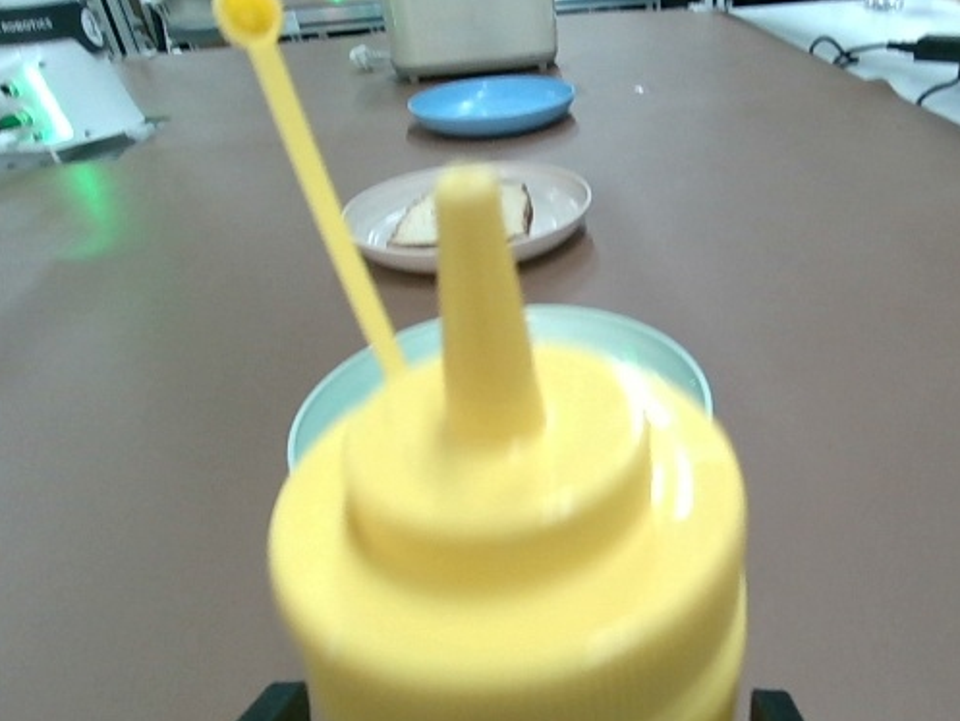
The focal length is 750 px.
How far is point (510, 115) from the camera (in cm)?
81.1
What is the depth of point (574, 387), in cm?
9.7
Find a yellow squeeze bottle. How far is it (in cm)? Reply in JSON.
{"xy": [507, 547], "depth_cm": 7.6}
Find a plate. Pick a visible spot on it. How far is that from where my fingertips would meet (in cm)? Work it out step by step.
Where the fingertips would meet: at (536, 706), depth ≈ 16.4 cm
Plate: at (524, 107), depth ≈ 88.2 cm
Forward = object depth − fingertip depth = 88.2 − 16.4 = 71.8 cm
Right of the fingertips ≈ -6.2 cm
Down from the fingertips ≈ -44.7 cm
Total distance = √(forward² + right² + down²) = √(71.8² + (-6.2)² + (-44.7)²) = 84.8 cm
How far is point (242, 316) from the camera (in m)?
0.507
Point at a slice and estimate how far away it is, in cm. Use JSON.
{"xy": [416, 229], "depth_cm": 57.6}
